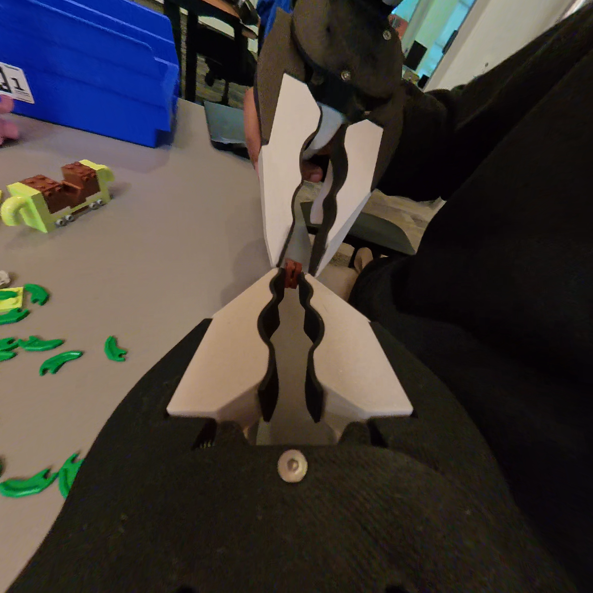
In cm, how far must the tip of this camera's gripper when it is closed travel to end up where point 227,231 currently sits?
14.9

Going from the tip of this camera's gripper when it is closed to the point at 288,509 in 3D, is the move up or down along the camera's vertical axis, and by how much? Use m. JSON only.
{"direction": "down", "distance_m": 0.052}

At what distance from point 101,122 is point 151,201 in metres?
0.131

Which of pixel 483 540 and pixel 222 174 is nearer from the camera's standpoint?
pixel 483 540

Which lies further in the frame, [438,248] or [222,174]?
[222,174]

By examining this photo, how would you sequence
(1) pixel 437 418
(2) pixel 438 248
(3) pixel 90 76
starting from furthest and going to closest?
1. (3) pixel 90 76
2. (2) pixel 438 248
3. (1) pixel 437 418

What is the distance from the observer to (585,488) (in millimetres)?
115

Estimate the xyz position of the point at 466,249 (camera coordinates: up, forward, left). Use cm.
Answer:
(3.5, 18.4, -12.6)

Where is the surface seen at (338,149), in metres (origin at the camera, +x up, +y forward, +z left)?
(0.090, 0.151, -0.026)

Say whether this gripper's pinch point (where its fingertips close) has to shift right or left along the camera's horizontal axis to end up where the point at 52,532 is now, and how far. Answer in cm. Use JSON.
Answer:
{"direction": "left", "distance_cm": 4.3}

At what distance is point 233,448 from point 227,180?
0.347 m

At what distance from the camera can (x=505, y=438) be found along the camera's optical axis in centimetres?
13.4

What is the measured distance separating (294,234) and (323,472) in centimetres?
28.3

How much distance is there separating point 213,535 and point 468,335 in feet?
0.604

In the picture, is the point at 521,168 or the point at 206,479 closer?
the point at 206,479

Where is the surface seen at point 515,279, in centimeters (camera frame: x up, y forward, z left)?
(1.0, 15.2, -13.4)

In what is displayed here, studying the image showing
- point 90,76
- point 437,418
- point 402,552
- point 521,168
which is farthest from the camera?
point 90,76

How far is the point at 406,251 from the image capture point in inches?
17.26

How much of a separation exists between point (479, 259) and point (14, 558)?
0.282 metres

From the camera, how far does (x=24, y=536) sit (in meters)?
0.102

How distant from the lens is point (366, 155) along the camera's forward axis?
151 mm

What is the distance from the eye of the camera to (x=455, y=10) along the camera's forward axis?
318.7 cm

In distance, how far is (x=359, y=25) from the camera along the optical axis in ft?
0.468

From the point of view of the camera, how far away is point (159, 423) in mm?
61

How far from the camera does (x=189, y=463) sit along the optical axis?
1.98 inches

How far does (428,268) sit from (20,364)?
27.8 cm

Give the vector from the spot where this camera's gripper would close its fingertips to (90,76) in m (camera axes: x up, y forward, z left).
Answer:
(0.209, 0.100, 0.210)
